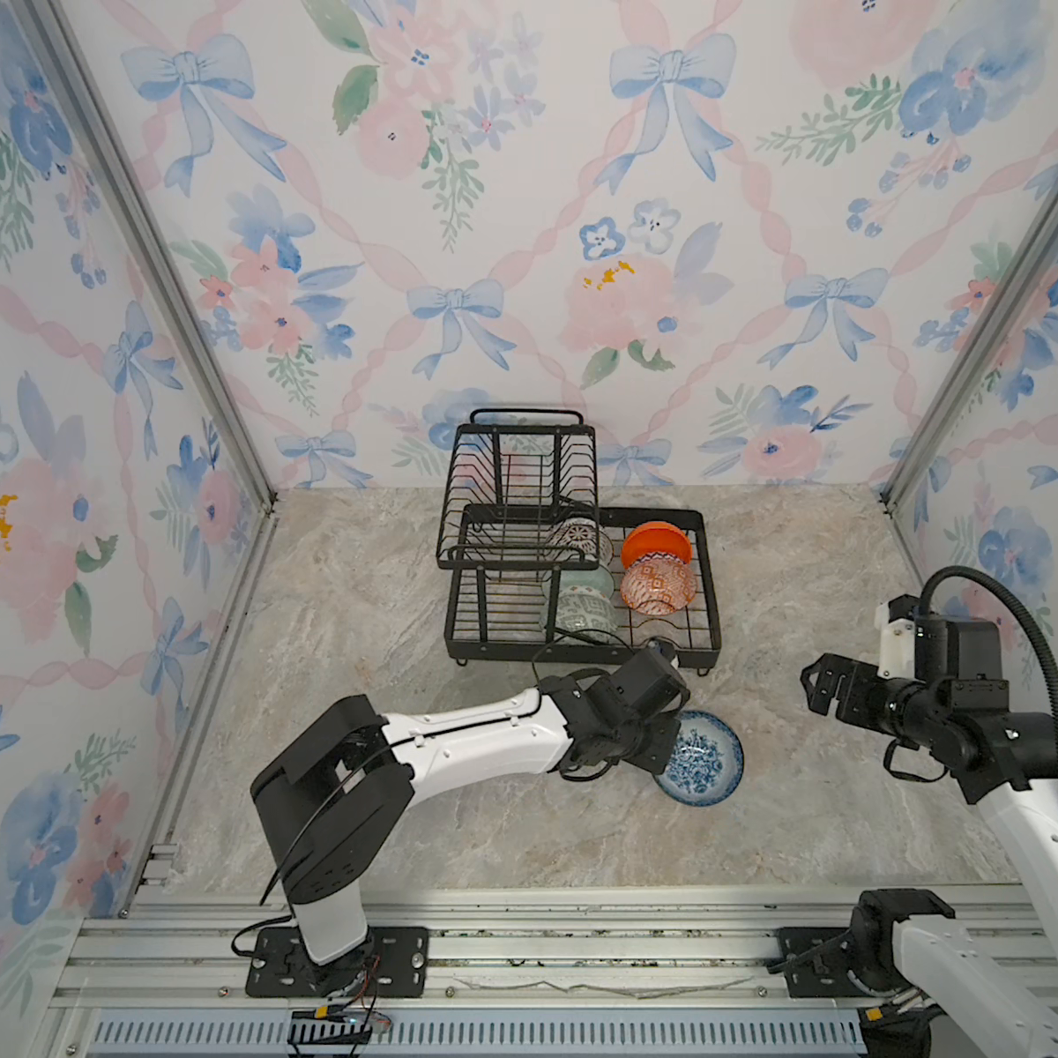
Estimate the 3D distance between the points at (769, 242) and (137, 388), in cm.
89.1
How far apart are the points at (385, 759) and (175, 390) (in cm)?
77.5
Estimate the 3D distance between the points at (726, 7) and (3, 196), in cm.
78.6
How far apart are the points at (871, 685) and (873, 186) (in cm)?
65.2
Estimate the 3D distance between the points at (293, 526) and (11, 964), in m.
0.704
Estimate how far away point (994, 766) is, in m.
0.495
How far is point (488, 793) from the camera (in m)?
0.878
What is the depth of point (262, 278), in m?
0.943
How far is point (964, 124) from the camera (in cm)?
80.3
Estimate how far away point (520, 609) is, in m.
1.065
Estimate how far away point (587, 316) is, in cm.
99.8
